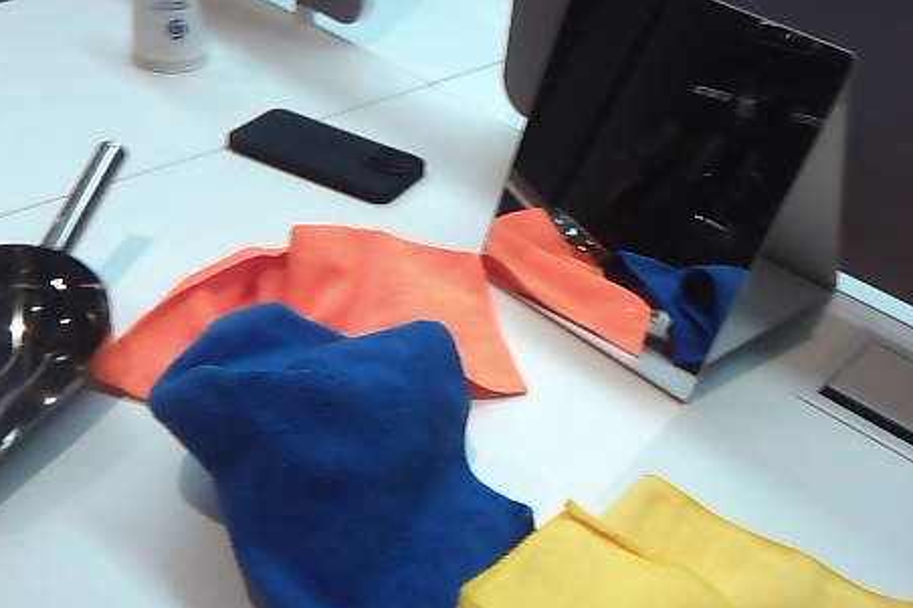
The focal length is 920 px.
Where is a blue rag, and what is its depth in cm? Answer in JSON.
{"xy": [326, 435], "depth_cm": 43.8}
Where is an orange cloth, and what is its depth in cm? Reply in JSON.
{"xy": [532, 259], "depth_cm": 67.1}
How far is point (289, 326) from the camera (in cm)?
52.8
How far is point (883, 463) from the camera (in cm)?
58.9
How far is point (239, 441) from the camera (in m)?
0.43
